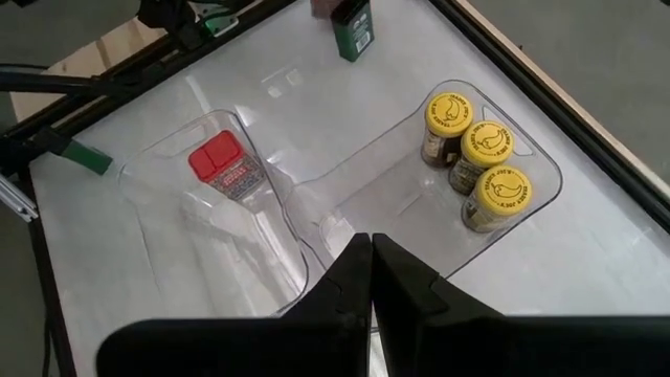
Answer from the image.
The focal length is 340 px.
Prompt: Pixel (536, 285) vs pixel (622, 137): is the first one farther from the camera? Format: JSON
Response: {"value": false}

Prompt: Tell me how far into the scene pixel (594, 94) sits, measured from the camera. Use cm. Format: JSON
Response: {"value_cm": 129.2}

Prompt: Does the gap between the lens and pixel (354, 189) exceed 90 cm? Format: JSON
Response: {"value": false}

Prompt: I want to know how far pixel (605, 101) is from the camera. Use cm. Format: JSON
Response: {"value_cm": 127.7}

